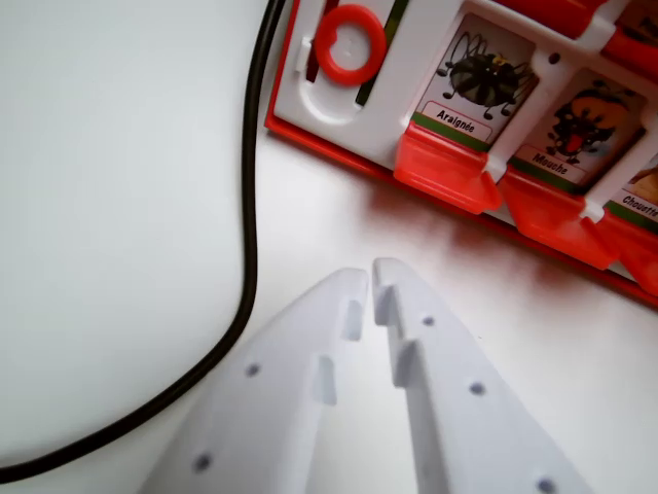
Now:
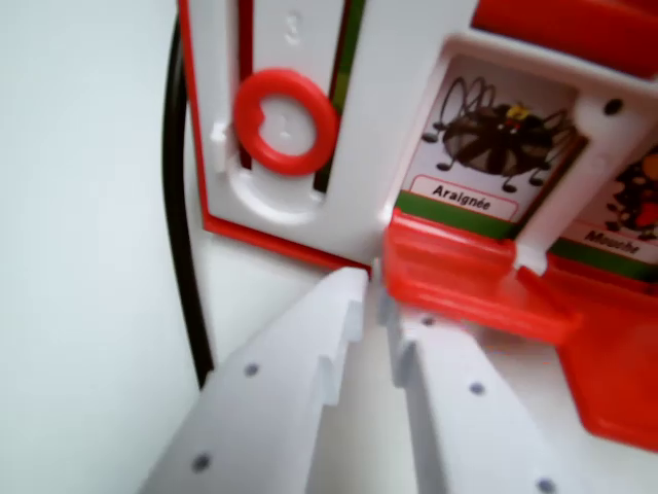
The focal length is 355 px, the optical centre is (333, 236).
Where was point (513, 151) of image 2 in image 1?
[493, 88]
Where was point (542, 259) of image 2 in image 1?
[503, 166]
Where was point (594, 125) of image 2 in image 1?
[542, 69]
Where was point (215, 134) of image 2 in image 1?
[303, 41]
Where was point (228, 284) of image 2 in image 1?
[274, 175]
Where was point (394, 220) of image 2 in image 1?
[408, 129]
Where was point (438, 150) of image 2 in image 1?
[445, 82]
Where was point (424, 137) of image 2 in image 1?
[438, 71]
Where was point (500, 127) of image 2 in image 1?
[487, 69]
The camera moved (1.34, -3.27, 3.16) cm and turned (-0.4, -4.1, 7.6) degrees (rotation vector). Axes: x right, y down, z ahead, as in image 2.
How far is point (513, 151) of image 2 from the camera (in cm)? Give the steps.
Match in image 1: (493, 88)
Lens distortion: small
With the camera's turn undone = (493, 88) rotated by (0.4, 4.1, -7.6) degrees = (503, 58)
Disparity in y = 58 - 151 = -93 px
Pixels from centre = 58 - 236 = -178 px
Depth = (focal length * move down - pixels from centre * move ahead) / disparity = (355 * (-3.27) - (-178) * 3.16) / (-93) = (-1160.85 - (-562.48)) / (-93) = -598.37 / (-93) = 6.4 cm
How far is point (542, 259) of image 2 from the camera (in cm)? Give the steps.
Match in image 1: (503, 166)
Lens distortion: small
With the camera's turn undone = (503, 166) rotated by (0.4, 4.1, -7.6) degrees = (524, 136)
Disparity in y = 136 - 259 = -123 px
Pixels from centre = 136 - 236 = -100 px
Depth = (focal length * move down - pixels from centre * move ahead) / disparity = (355 * (-3.27) - (-100) * 3.16) / (-123) = (-1160.85 - (-316)) / (-123) = -844.85 / (-123) = 6.9 cm
